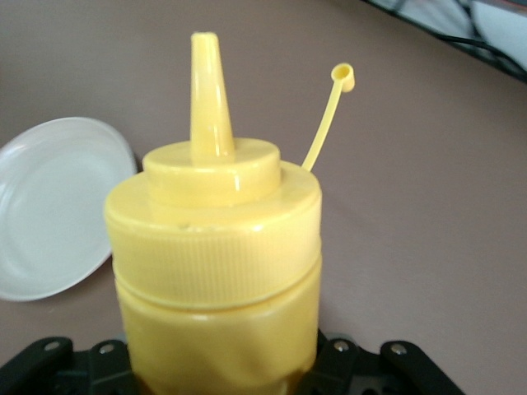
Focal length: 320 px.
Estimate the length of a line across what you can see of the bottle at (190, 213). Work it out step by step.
Physical size ≈ 5.3 cm
Edge pixels: (104, 213), (320, 213)
Apparent size = 320 - 104 = 216 px
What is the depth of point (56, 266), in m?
0.320
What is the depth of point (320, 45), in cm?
37.0
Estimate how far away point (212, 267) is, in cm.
6.4
